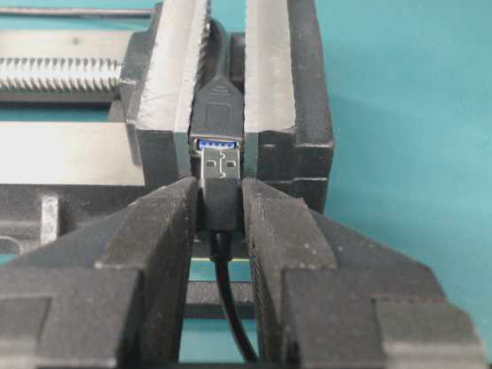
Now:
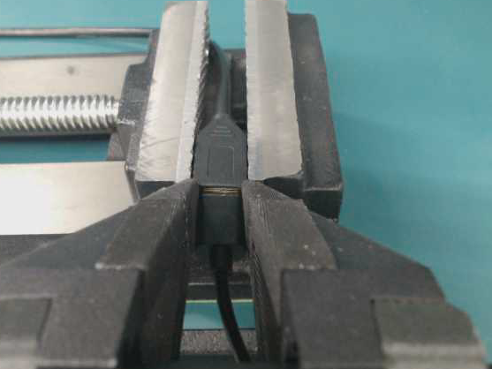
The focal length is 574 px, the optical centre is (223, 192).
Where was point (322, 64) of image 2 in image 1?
[318, 37]
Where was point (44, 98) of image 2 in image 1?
[49, 60]
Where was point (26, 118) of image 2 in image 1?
[31, 78]
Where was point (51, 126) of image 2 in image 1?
[55, 87]
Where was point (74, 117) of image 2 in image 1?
[78, 79]
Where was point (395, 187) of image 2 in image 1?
[384, 163]
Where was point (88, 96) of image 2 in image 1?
[92, 59]
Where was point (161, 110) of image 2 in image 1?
[162, 70]
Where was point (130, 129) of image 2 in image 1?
[131, 88]
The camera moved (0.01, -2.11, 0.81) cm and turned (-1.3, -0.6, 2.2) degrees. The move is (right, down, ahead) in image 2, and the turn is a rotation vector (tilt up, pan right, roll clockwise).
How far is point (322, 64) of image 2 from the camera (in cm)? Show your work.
In image 1: (318, 37)
Lens distortion: small
With the camera's turn undone = (318, 37) rotated by (1.3, 0.6, -2.2) degrees = (318, 19)
Parallax in y = 19 - 64 = -45 px
Pixels from centre = 19 - 192 = -173 px
Depth = (focal length * move down - pixels from centre * move ahead) / parallax = (574 * (-2.11) - (-173) * 0.81) / (-45) = (-1211.14 - (-140.13)) / (-45) = -1071.01 / (-45) = 23.8 cm
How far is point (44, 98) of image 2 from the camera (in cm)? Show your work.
In image 1: (49, 60)
Lens distortion: small
With the camera's turn undone = (49, 60) rotated by (1.3, 0.6, -2.2) degrees = (49, 53)
Parallax in y = 53 - 98 = -45 px
Pixels from centre = 53 - 192 = -139 px
Depth = (focal length * move down - pixels from centre * move ahead) / parallax = (574 * (-2.11) - (-139) * 0.81) / (-45) = (-1211.14 - (-112.59)) / (-45) = -1098.55 / (-45) = 24.4 cm
